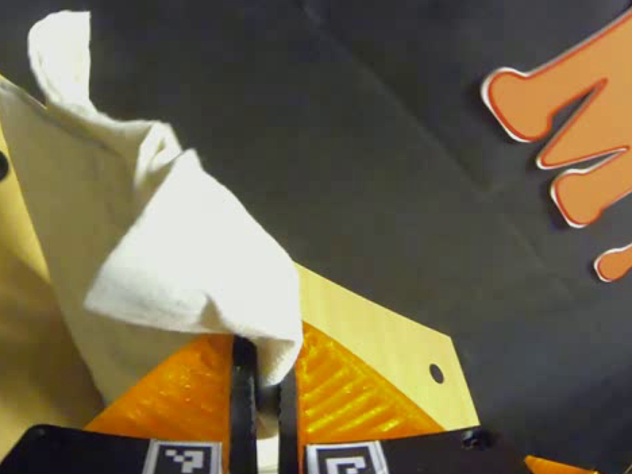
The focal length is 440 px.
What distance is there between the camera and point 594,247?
0.646 m

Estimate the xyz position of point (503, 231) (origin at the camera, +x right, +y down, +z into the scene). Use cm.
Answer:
(28.8, 0.3, 62.6)

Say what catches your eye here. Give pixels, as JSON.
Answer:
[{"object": "white trousers", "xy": [145, 218]}]

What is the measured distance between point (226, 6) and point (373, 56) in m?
0.163

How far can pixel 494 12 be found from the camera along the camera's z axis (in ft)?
1.169

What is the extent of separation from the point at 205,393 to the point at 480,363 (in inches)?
41.13

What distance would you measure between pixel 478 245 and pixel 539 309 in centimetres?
31.6

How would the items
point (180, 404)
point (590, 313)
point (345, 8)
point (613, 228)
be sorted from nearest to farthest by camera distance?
1. point (180, 404)
2. point (345, 8)
3. point (613, 228)
4. point (590, 313)

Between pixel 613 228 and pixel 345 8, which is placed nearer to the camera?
pixel 345 8

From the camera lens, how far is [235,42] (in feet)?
1.293

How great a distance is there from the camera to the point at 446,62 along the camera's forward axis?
0.408 m

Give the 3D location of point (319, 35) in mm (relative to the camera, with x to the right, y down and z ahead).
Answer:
(8, -225, 386)

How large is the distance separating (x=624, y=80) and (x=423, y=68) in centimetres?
27.1

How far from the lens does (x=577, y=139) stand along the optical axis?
0.476m

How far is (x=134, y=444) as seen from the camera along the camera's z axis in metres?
0.073

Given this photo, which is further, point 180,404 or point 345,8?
point 345,8

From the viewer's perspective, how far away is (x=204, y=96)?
17.78 inches

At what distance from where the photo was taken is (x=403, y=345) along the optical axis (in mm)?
793
